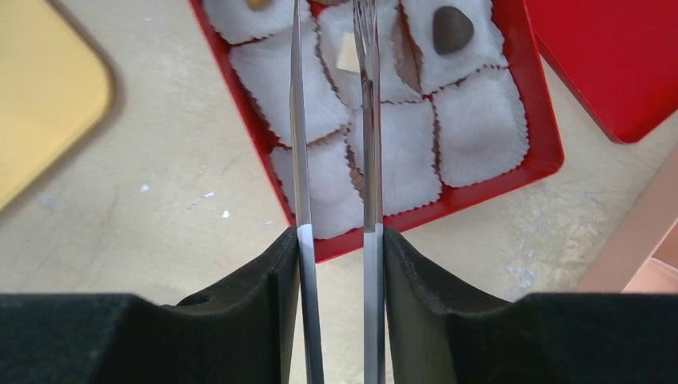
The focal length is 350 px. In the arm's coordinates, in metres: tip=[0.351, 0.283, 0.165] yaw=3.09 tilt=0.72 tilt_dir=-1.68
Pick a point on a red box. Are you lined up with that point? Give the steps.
Red box: pixel (544, 158)
Where the gripper would land if lowered vertically: (335, 186)
Gap right in the picture: about 0.157 m
Gap up in the picture: about 0.025 m
Picture right, in the arm's axes = (cos(yaw), sin(yaw)) = (cos(3.09), sin(3.09)) = (-0.999, 0.052)
Picture up, in the arm's axes = (-sin(yaw), cos(yaw)) = (-0.052, -0.999)
Move = gap right * picture right + gap up * picture up = 0.157 * (-0.999, 0.052) + 0.025 * (-0.052, -0.999) = (-0.158, -0.017) m
Goal = tip + move = (0.351, 0.283) + (-0.158, -0.017) = (0.193, 0.266) m
Length of the move = sqrt((-0.158)^2 + (-0.017)^2) = 0.159 m
Lined up (within 0.02 m)? 0.159 >= 0.02, so no
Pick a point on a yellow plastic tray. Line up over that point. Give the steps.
Yellow plastic tray: pixel (55, 76)
Where the gripper would land if lowered vertically: (335, 186)
Gap right in the picture: about -0.219 m
Gap up in the picture: about 0.088 m
Picture right, in the arm's axes = (cos(yaw), sin(yaw)) = (cos(3.09), sin(3.09)) = (-0.999, 0.052)
Picture up, in the arm's axes = (-sin(yaw), cos(yaw)) = (-0.052, -0.999)
Move = gap right * picture right + gap up * picture up = -0.219 * (-0.999, 0.052) + 0.088 * (-0.052, -0.999) = (0.214, -0.099) m
Goal = tip + move = (0.351, 0.283) + (0.214, -0.099) = (0.565, 0.184) m
Length of the move = sqrt(0.214^2 + (-0.099)^2) = 0.236 m
Lined up to begin with (within 0.02 m)? 0.236 >= 0.02, so no
